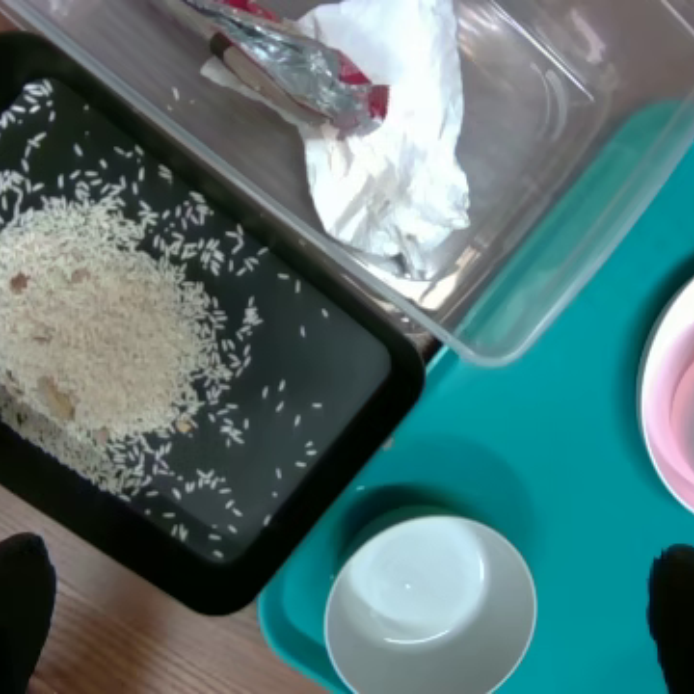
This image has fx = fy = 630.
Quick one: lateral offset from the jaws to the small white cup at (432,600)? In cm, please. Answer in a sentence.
Compared with the fingertips, the small white cup at (432,600) sits off to the side by 4.9 centimeters right.
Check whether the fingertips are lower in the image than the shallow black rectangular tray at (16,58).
Yes.
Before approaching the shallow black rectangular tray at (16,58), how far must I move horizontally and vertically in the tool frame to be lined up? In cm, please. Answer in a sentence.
The alignment correction needed for the shallow black rectangular tray at (16,58) in the tool frame is 17.2 centimeters left and 6.6 centimeters up.
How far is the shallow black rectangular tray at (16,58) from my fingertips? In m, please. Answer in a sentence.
The gap from the gripper tips to the shallow black rectangular tray at (16,58) is around 0.333 meters.
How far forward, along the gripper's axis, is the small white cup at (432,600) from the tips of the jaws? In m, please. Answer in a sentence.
The axial distance from the jaws to the small white cup at (432,600) is 0.210 meters.
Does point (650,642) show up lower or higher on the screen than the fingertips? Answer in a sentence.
In the image, point (650,642) appears lower than the fingertips.
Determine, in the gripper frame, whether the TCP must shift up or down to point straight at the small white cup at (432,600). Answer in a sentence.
For pointing at the small white cup at (432,600), the required vertical shift in the gripper frame is down.
